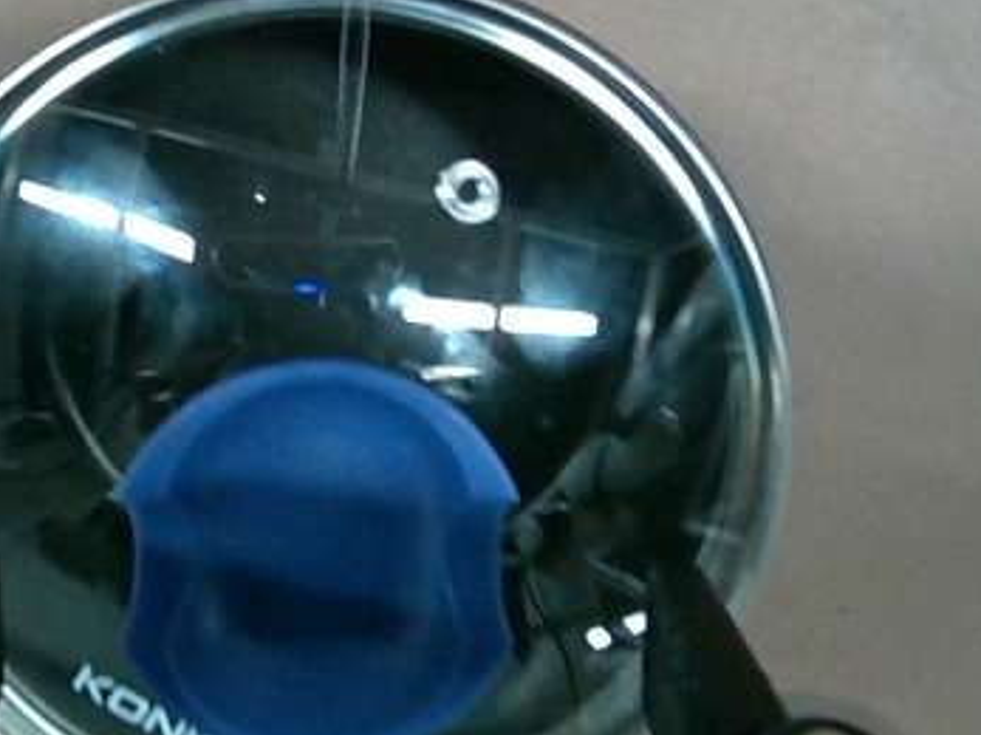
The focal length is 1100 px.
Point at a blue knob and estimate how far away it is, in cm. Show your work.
Position in the image: (312, 566)
Edges: (134, 563), (498, 563)
Span in the image = 498 - 134 = 364 px
True span ≈ 5.2 cm
Depth = focal length · true span / span in the image = 1100 · 5.2 / 364 = 15.7 cm
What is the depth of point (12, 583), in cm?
20.5
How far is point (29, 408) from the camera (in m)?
0.201
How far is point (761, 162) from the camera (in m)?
0.281
